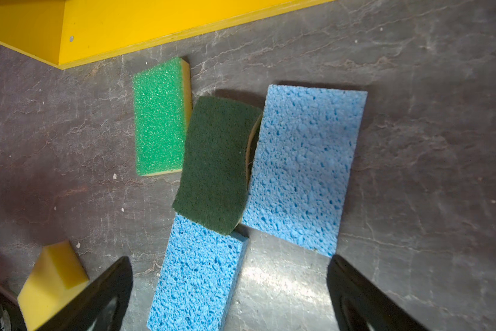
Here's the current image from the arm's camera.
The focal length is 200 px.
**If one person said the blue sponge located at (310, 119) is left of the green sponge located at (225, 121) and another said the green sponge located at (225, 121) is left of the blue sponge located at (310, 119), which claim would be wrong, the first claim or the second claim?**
The first claim.

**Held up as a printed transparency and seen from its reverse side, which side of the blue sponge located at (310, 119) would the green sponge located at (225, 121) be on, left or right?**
Right.

